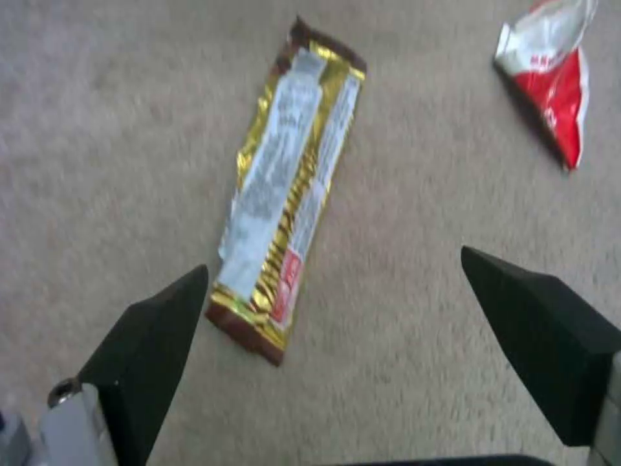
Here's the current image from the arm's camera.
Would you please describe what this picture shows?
Two black gripper fingers reach over a speckled, tan-grey surface where a gold and brown wrapped bar lies near a partly visible red and white packet.
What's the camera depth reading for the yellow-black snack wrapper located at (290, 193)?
I'd estimate 20.6 cm.
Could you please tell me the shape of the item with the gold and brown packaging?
It is a long, narrow rectangle.
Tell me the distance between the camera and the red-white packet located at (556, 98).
It's 30.3 cm away.
